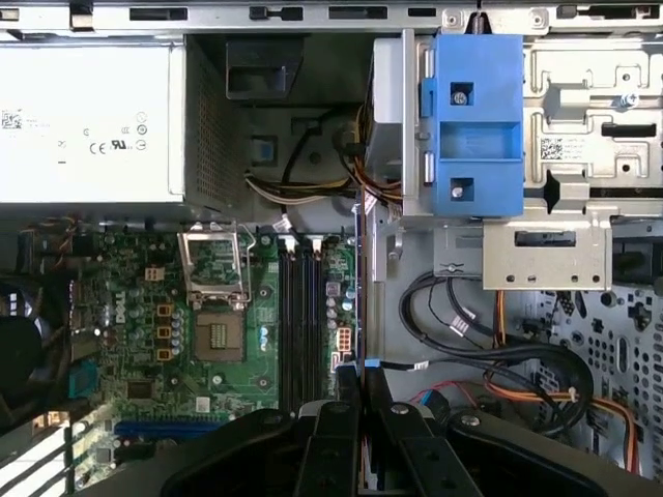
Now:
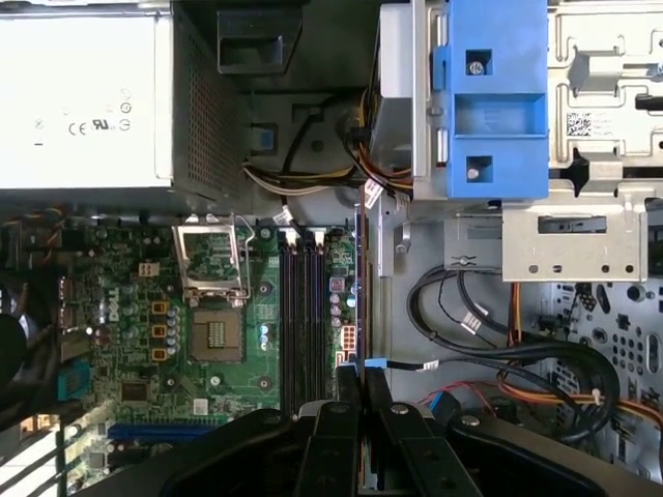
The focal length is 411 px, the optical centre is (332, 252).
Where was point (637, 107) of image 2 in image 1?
[603, 134]
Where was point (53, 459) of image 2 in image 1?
[61, 454]
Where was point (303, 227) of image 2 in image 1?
[301, 234]
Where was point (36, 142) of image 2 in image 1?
[59, 160]
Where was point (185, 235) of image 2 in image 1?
[190, 242]
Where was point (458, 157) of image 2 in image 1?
[443, 179]
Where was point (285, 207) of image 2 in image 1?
[284, 216]
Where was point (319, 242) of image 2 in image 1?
[316, 249]
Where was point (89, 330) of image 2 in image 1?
[97, 332]
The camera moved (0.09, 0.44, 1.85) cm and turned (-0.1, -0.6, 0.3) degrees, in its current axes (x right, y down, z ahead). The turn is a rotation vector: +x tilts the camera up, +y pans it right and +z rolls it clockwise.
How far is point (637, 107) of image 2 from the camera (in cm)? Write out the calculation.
In image 1: (603, 134)
Lens distortion: small
Without the rotation = (603, 134) rotated by (0.1, 0.6, -0.3) degrees = (609, 131)
Parallax in x = 609 - 637 = -28 px
Pixels from centre = 609 - 332 = 277 px
Depth = (focal length * move right - pixels from centre * move ahead) / parallax = (411 * 0.09 - 277 * 1.85) / (-28) = (36.99 - 512.45) / (-28) = -475.46 / (-28) = 17.0 cm
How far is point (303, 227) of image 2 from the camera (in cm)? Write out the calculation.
In image 1: (301, 234)
Lens distortion: small
Without the rotation = (301, 234) rotated by (0.1, 0.6, -0.3) degrees = (305, 233)
Parallax in y = 233 - 227 = 6 px, too small to triangulate
Depth by eye ~ 32.2 cm
